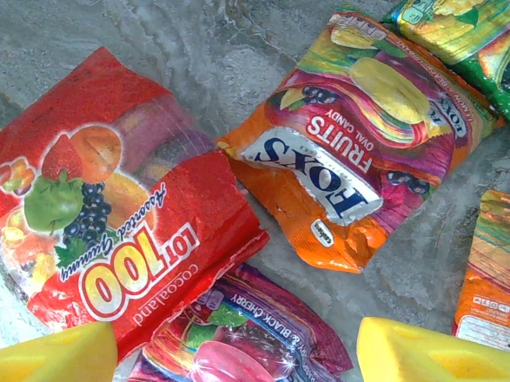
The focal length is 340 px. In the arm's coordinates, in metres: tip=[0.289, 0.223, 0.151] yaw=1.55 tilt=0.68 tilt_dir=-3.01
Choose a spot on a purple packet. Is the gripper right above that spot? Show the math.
Purple packet: at (241, 365)
Spot straight below the gripper: (259, 310)
Offset right in the image ≈ -0.011 m
Offset up in the image ≈ -0.028 m
Image right, in the arm's axes = (cos(yaw), sin(yaw)) = (cos(1.55), sin(1.55)) = (0.021, 1.000)
Image up, in the arm's axes = (-sin(yaw), cos(yaw)) = (-1.000, 0.021)
Move = offset right × image right + offset up × image up = -0.011 × (0.021, 1.000) + (-0.028) × (-1.000, 0.021) = (0.028, -0.012) m
Goal = tip + move = (0.289, 0.223) + (0.028, -0.012) = (0.317, 0.211) m
Distance to move = √(0.028² + (-0.012)²) = 0.030 m
Lined up (within 0.02 m)? 0.030 ≥ 0.02, so no
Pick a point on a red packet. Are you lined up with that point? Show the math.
Red packet: at (102, 234)
Spot straight below the gripper: (259, 310)
Offset right in the image ≈ -0.083 m
Offset up in the image ≈ 0.042 m
Image right, in the arm's axes = (cos(yaw), sin(yaw)) = (cos(1.55), sin(1.55)) = (0.021, 1.000)
Image up, in the arm's axes = (-sin(yaw), cos(yaw)) = (-1.000, 0.021)
Move = offset right × image right + offset up × image up = -0.083 × (0.021, 1.000) + 0.042 × (-1.000, 0.021) = (-0.044, -0.082) m
Goal = tip + move = (0.289, 0.223) + (-0.044, -0.082) = (0.245, 0.141) m
Distance to move = √((-0.044)² + (-0.082)²) = 0.093 m
Lined up (within 0.02 m)? 0.093 ≥ 0.02, so no
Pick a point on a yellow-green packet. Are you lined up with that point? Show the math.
Yellow-green packet: at (458, 35)
Spot straight below the gripper: (259, 310)
Offset right in the image ≈ 0.127 m
Offset up in the image ≈ 0.159 m
Image right, in the arm's axes = (cos(yaw), sin(yaw)) = (cos(1.55), sin(1.55)) = (0.021, 1.000)
Image up, in the arm's axes = (-sin(yaw), cos(yaw)) = (-1.000, 0.021)
Move = offset right × image right + offset up × image up = 0.127 × (0.021, 1.000) + 0.159 × (-1.000, 0.021) = (-0.156, 0.130) m
Goal = tip + move = (0.289, 0.223) + (-0.156, 0.130) = (0.133, 0.353) m
Distance to move = √((-0.156)² + 0.130²) = 0.203 m
Lined up (within 0.02 m)? 0.203 ≥ 0.02, so no
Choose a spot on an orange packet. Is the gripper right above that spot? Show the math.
Orange packet: at (484, 269)
Spot straight below the gripper: (259, 310)
Offset right in the image ≈ 0.131 m
Offset up in the image ≈ 0.020 m
Image right, in the arm's axes = (cos(yaw), sin(yaw)) = (cos(1.55), sin(1.55)) = (0.021, 1.000)
Image up, in the arm's axes = (-sin(yaw), cos(yaw)) = (-1.000, 0.021)
Move = offset right × image right + offset up × image up = 0.131 × (0.021, 1.000) + 0.020 × (-1.000, 0.021) = (-0.017, 0.131) m
Goal = tip + move = (0.289, 0.223) + (-0.017, 0.131) = (0.272, 0.354) m
Distance to move = √((-0.017)² + 0.131²) = 0.132 m
Lined up (within 0.02 m)? 0.132 ≥ 0.02, so no
